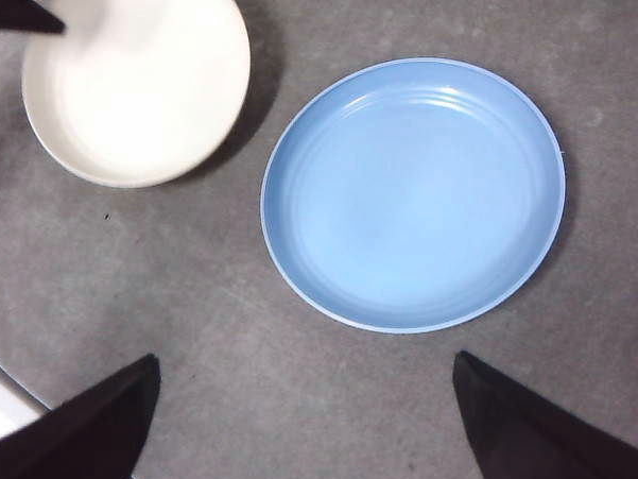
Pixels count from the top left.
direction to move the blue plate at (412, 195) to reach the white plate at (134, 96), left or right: left
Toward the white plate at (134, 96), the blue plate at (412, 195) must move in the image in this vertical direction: up.
